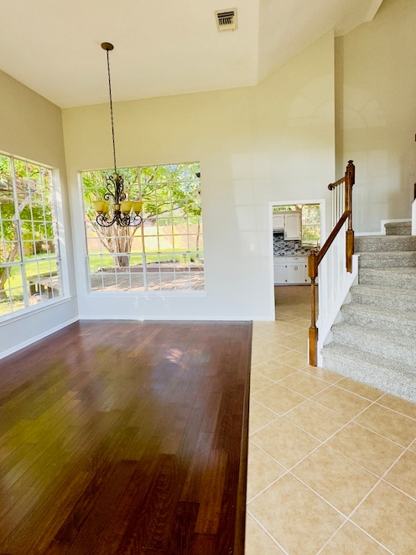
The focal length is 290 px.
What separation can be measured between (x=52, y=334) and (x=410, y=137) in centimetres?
653

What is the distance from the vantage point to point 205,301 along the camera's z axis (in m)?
5.08

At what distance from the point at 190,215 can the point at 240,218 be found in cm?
87

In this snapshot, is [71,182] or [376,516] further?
[71,182]

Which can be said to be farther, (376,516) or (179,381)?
(179,381)

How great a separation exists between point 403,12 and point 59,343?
726 cm

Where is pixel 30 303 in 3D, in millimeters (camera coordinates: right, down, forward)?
(-2715, 372, 4488)

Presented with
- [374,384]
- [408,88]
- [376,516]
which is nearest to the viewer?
[376,516]

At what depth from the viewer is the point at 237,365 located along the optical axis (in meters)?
3.37

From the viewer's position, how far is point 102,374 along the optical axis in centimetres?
334

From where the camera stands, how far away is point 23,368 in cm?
359

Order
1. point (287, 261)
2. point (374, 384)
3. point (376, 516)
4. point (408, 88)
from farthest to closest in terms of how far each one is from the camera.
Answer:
point (287, 261) → point (408, 88) → point (374, 384) → point (376, 516)

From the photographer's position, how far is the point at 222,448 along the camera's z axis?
2.14m

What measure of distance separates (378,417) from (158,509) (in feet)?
5.69

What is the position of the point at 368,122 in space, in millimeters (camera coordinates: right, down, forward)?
(2620, -2537, 4553)

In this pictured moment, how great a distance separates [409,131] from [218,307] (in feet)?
13.8

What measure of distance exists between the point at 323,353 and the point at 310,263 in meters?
0.95

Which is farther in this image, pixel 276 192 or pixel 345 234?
pixel 276 192

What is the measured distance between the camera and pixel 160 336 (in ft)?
14.5

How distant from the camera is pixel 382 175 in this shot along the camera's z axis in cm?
461

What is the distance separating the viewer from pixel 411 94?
4.37 metres

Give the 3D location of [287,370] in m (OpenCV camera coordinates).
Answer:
(0.84, 0.98, 3.15)

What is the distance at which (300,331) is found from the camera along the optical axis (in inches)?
167
